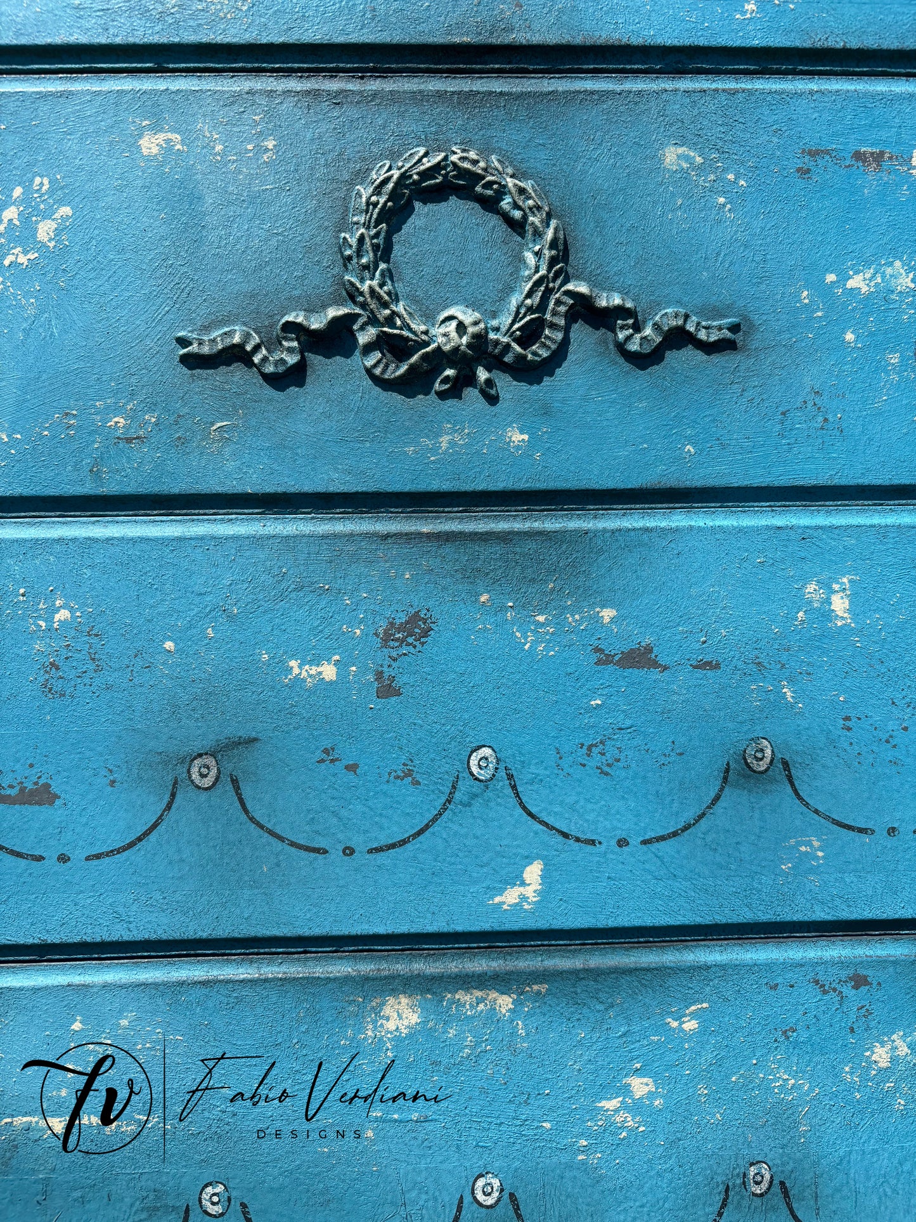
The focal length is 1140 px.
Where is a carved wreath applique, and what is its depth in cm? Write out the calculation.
Pixel: (459, 324)
Opposite edges: (181, 338), (733, 319)
Span in the image = √((733 − 181)² + (338 − 319)²) = 552 px
Real span ≈ 22.6 cm
Distance from the camera = focal length × real span / span in the image = 1140 × 22.6 / 552 = 46.7 cm
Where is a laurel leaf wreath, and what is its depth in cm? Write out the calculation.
Pixel: (482, 189)
Opposite edges: (341, 236), (563, 248)
Span in the image = √((563 − 341)² + (248 − 236)²) = 222 px
Real span ≈ 9.1 cm
Distance from the camera = focal length × real span / span in the image = 1140 × 9.1 / 222 = 46.7 cm
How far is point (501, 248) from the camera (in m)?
0.473
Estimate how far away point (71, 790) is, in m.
0.473
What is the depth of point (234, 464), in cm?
47.2
